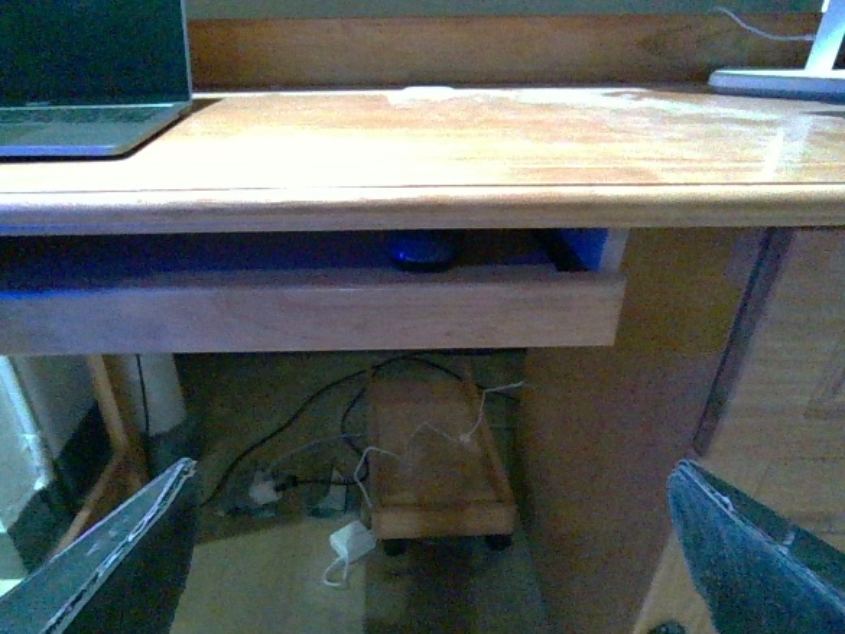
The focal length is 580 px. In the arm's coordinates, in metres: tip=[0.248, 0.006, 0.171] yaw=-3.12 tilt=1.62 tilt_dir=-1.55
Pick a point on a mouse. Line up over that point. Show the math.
Mouse: pixel (425, 253)
Where the gripper would land: (427, 577)
Error right in the picture ≈ 0.017 m
Error up in the picture ≈ 0.271 m
Picture right, in the arm's axes = (cos(yaw), sin(yaw)) = (cos(-3.12), sin(-3.12)) = (-1.000, -0.022)
Picture up, in the arm's axes = (-sin(yaw), cos(yaw)) = (0.022, -1.000)
Move = error right * picture right + error up * picture up = 0.017 * (-1.000, -0.022) + 0.271 * (0.022, -1.000) = (-0.011, -0.271) m
Target = tip + move = (0.248, 0.006) + (-0.011, -0.271) = (0.237, -0.265) m
Distance to move = sqrt((-0.011)^2 + (-0.271)^2) = 0.271 m
Lined up before the move (within 0.02 m)? 0.271 >= 0.02, so no
